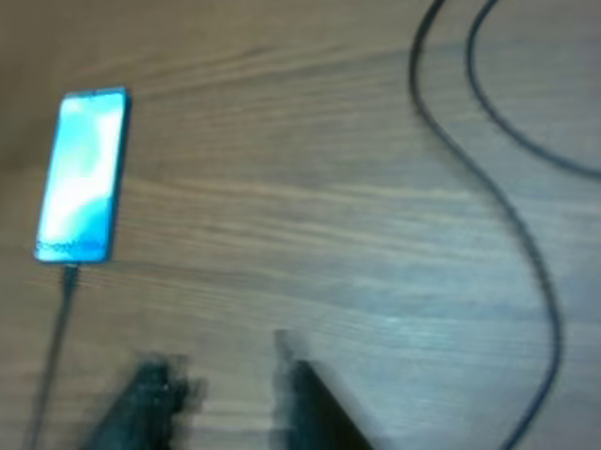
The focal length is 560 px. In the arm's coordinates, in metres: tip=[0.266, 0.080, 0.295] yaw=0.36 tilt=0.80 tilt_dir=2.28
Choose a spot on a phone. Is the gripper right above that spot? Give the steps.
Phone: pixel (88, 149)
Spot straight below the gripper: (397, 370)
Offset right in the picture ≈ -0.257 m
Offset up in the picture ≈ 0.190 m
Picture right, in the arm's axes = (cos(yaw), sin(yaw)) = (cos(0.36), sin(0.36)) = (0.936, 0.352)
Picture up, in the arm's axes = (-sin(yaw), cos(yaw)) = (-0.352, 0.936)
Move = offset right × picture right + offset up × picture up = -0.257 × (0.936, 0.352) + 0.190 × (-0.352, 0.936) = (-0.307, 0.087) m
Goal = tip + move = (0.266, 0.080) + (-0.307, 0.087) = (-0.041, 0.167) m
Length of the move = √((-0.307)² + 0.087²) = 0.319 m
Lined up (within 0.02 m)? 0.319 ≥ 0.02, so no
